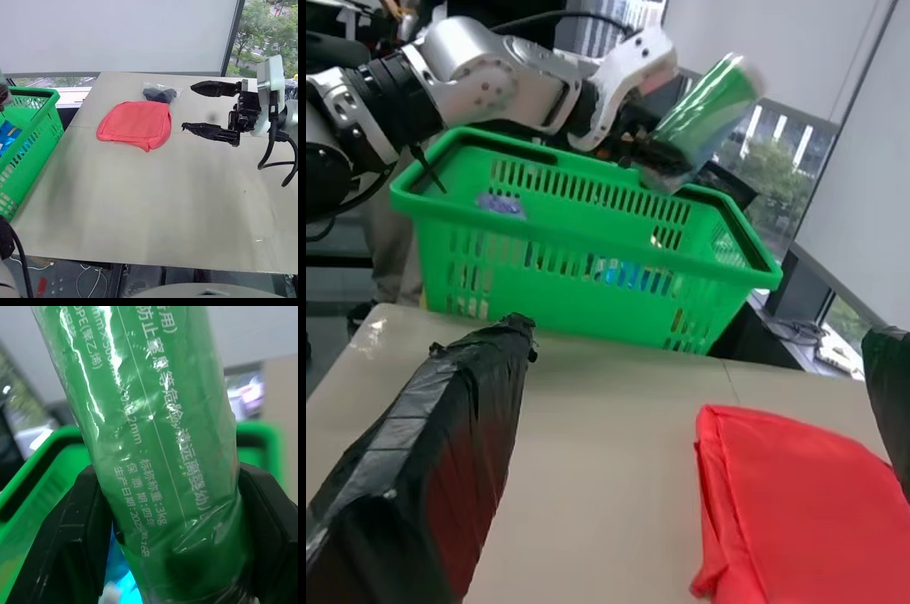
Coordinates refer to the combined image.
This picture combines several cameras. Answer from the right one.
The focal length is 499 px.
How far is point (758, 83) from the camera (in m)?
0.46
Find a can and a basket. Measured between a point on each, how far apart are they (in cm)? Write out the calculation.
Can: pixel (707, 101), depth ≈ 45.0 cm
Basket: pixel (588, 253), depth ≈ 48.5 cm
Difference in the image plane ≈ 17.5 cm
Depth difference = 48.5 − 45.0 = 3.5 cm
Straight-line distance = √(difference in the image plane² + depth difference²) = √(17.5² + 3.5²) = 17.8 cm
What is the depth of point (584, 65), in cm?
40.7
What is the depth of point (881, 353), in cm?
9.4
